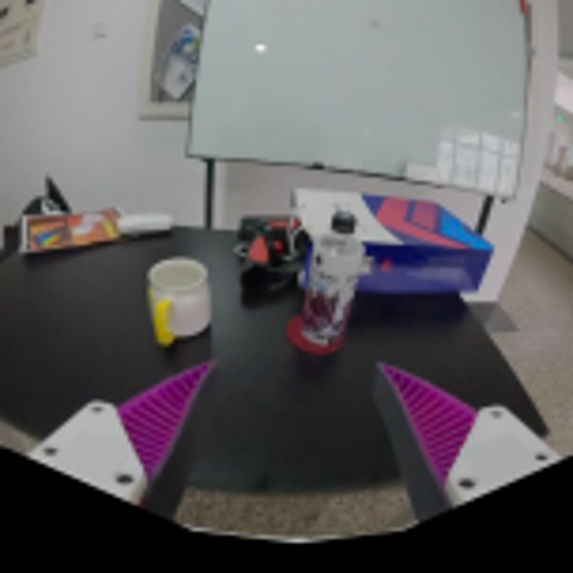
[request] Range to pixel (212, 186)? [inches]
[reply] About 45.0 inches
[request] depth of pixel (442, 409)
[inches]
[reply] About 4.5 inches
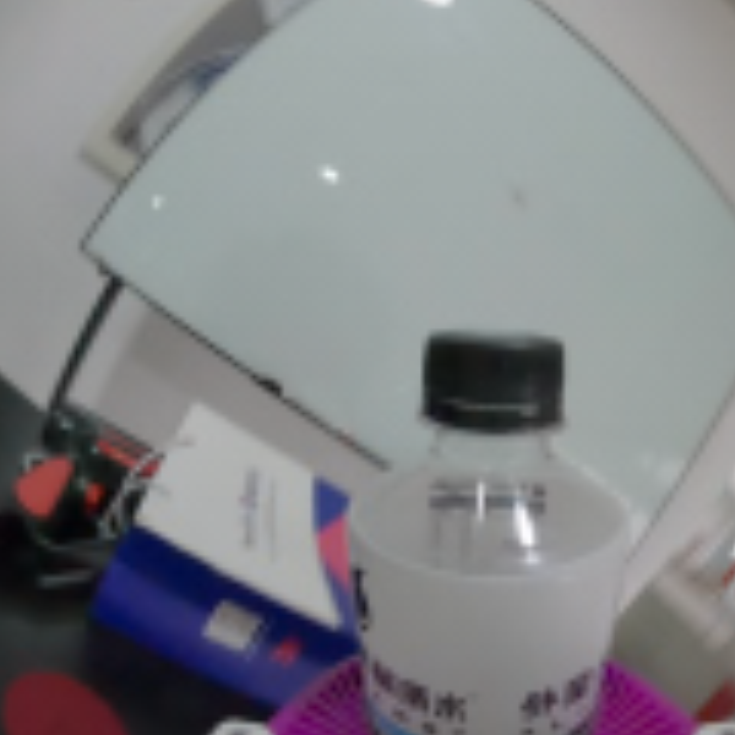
[request] Range to pixel (370, 15)? [inches]
[reply] About 32.0 inches
[request] depth of pixel (339, 27)
[inches]
[reply] About 31.8 inches
